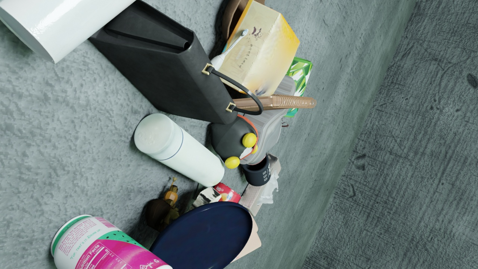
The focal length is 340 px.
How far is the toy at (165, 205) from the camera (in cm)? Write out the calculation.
Edge pixels: (174, 177), (159, 232)
True size across the view ≈ 10.4 cm
Size in the image = √((174 - 159)² + (232 - 177)²) = 57 px
Distance = focal length · true size / size in the image = 340 · 10.4 / 57 = 62.0 cm
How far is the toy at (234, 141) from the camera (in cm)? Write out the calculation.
Edge pixels: (210, 138), (257, 138)
True size across the view ≈ 9.9 cm
Size in the image = 257 - 210 = 47 px
Distance = focal length · true size / size in the image = 340 · 9.9 / 47 = 71.6 cm
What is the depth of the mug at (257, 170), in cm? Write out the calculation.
Edge pixels: (243, 173), (269, 164)
True size across the view ≈ 7.5 cm
Size in the image = √((269 - 243)² + (173 - 164)²) = 28 px
Distance = focal length · true size / size in the image = 340 · 7.5 / 28 = 91.1 cm
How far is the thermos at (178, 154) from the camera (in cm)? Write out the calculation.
Edge pixels: (137, 124), (224, 174)
True size across the view ≈ 17.7 cm
Size in the image = √((224 - 137)² + (174 - 124)²) = 100 px
Distance = focal length · true size / size in the image = 340 · 17.7 / 100 = 60.2 cm
